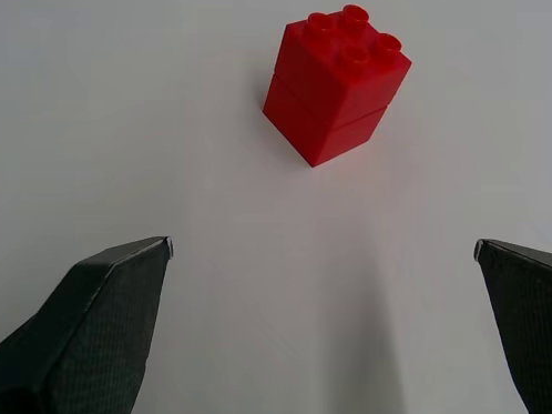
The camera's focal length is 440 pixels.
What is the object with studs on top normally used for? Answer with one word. Building
Please estimate how far the red cube located at (337, 88) lies from the spot at pixel (346, 36). Measure in inches. Answer in JSON. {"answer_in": 0.9}
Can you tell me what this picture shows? A red block with round studs on top sits on a pale surface, with two dark gripper fingers at the lower edges.
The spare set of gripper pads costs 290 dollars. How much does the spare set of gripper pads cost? The spare set costs 290 dollars.
Could you check which is nearer to the camera, the spot at pixel (222, 327) or the spot at pixel (346, 36)? Answer in JSON. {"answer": "spot at pixel (222, 327)"}
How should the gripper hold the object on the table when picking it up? Grip it firmly by opposite sides.
